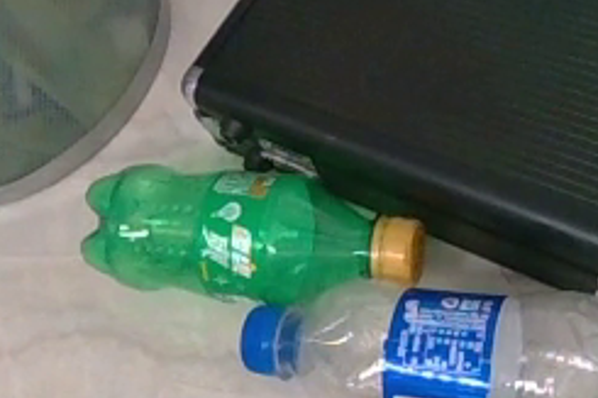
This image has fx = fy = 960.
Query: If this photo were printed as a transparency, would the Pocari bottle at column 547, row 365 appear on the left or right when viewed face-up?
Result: right
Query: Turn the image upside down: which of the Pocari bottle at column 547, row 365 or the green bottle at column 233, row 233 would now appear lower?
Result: the green bottle
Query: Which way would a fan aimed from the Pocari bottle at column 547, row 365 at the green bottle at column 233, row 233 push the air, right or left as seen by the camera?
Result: left
